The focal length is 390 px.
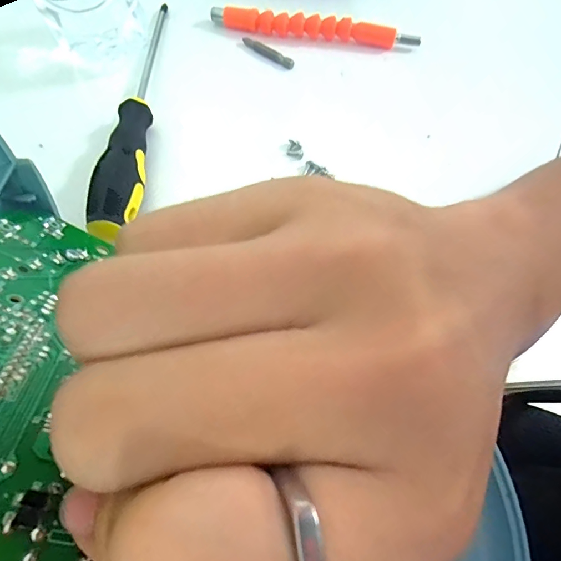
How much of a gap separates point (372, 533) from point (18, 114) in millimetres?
343

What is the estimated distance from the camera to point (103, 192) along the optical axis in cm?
23.2

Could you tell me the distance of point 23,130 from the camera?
0.282m

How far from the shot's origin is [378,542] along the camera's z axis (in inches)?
2.13

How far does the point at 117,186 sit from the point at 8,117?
0.400 ft

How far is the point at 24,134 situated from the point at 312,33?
0.233m

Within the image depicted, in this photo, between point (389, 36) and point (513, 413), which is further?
point (513, 413)

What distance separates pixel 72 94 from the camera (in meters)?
0.301

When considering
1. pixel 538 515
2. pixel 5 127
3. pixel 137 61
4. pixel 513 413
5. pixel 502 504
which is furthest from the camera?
pixel 513 413

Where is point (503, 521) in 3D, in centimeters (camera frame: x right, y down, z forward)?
(10.4, 11.2, 17.9)

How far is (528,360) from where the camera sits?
1.167 meters

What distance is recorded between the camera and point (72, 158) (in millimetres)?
280

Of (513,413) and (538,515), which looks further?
(513,413)

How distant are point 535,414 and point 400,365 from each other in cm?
56.0

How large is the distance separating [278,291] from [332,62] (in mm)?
308

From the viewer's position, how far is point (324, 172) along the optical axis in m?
0.272

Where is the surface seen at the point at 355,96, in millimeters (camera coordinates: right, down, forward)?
(62, -151, 324)

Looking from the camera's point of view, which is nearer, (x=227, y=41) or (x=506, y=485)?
(x=506, y=485)

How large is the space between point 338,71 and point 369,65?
0.028m

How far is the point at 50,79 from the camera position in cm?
30.2

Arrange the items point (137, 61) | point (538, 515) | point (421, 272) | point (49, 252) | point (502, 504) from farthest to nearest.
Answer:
point (538, 515) > point (137, 61) > point (502, 504) > point (49, 252) > point (421, 272)

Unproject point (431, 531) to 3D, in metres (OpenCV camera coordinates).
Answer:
(0.023, 0.038, 0.058)

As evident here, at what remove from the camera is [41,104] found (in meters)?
0.293
